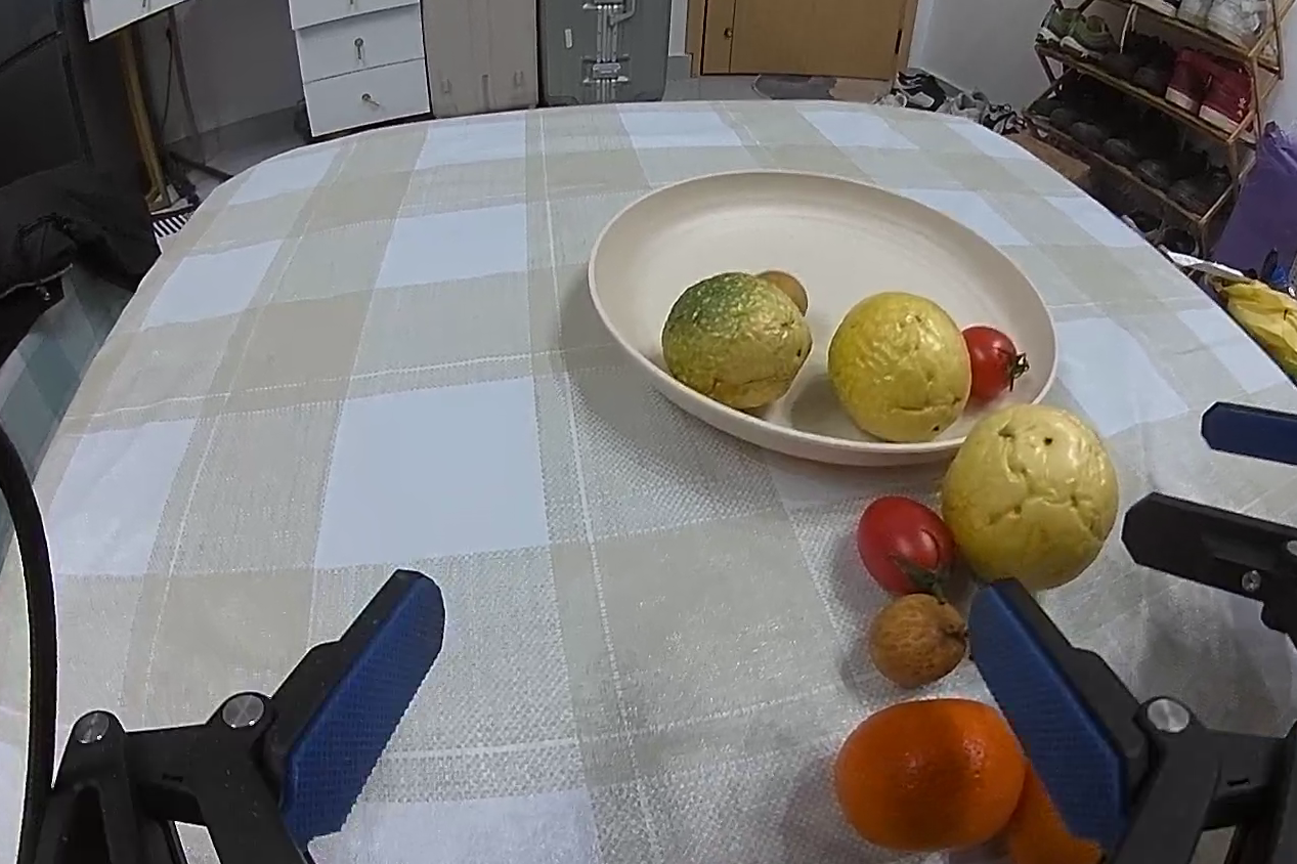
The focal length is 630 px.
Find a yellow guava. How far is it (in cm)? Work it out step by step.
Location: (897, 368)
Edge pixels: (899, 291), (899, 442)
Span in the image = 442 − 291 = 151 px
Real span ≈ 4.9 cm
Distance = focal length × real span / span in the image = 630 × 4.9 / 151 = 20.4 cm
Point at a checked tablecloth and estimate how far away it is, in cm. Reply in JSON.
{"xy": [432, 460], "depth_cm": 19.8}
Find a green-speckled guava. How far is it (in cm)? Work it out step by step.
Location: (733, 339)
Edge pixels: (676, 301), (803, 365)
Span in the image = √((803 − 676)² + (365 − 301)²) = 142 px
Real span ≈ 4.5 cm
Distance = focal length × real span / span in the image = 630 × 4.5 / 142 = 20.0 cm
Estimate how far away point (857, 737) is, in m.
0.12
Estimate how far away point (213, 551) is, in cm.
15.8
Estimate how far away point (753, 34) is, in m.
1.99
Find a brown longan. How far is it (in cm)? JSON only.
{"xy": [917, 641], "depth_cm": 14.1}
